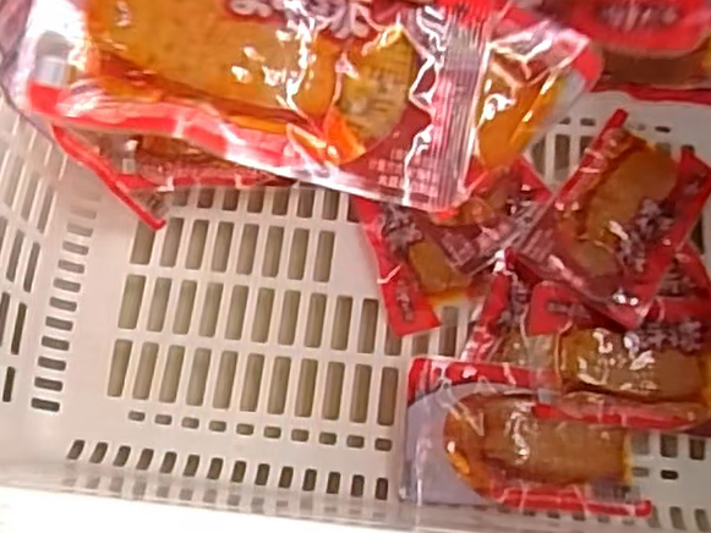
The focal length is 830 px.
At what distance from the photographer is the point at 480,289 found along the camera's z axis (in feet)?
1.34

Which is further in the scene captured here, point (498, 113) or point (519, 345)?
point (519, 345)

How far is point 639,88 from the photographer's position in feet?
1.46

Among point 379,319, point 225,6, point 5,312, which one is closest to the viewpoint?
point 225,6

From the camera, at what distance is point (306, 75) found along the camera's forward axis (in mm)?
221

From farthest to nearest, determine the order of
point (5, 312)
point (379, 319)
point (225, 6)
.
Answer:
1. point (379, 319)
2. point (5, 312)
3. point (225, 6)

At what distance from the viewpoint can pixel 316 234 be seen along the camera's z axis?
0.43 m

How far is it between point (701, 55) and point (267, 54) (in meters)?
0.29

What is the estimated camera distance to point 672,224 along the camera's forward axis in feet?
1.35

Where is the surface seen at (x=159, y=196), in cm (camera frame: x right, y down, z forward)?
(-9.9, -3.6, 41.9)

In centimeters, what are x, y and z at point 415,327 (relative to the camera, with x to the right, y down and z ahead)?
(3.0, 3.0, 41.0)

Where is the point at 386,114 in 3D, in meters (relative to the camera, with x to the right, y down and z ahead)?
(0.008, -0.042, 0.229)

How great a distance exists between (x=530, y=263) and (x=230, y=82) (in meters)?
0.23

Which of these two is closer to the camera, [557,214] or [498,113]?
[498,113]

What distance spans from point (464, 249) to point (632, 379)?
99mm

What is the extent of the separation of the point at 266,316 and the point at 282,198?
0.06m

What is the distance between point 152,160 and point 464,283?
166mm

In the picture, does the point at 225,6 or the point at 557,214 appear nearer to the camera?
the point at 225,6

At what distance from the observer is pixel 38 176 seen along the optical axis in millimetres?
398

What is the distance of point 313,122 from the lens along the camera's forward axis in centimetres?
22.2

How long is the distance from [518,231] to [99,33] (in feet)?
0.82

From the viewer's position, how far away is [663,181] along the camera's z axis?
1.389 feet

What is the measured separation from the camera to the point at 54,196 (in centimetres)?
41.3
